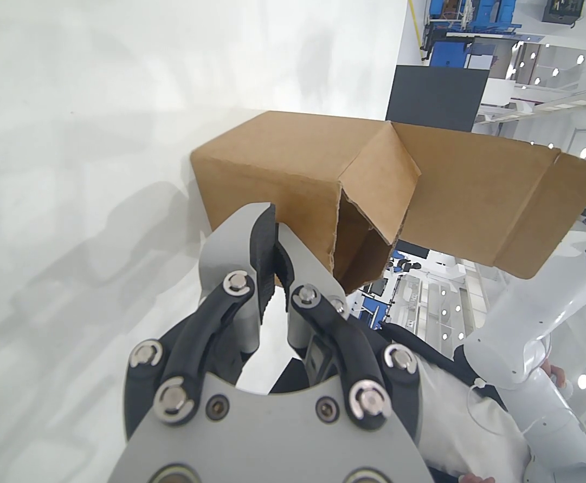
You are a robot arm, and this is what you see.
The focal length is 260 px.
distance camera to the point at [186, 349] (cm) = 6.8
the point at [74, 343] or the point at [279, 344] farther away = point at [279, 344]
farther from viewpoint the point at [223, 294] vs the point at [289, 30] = point at [289, 30]
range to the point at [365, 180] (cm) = 11.3
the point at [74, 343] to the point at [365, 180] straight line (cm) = 13.9
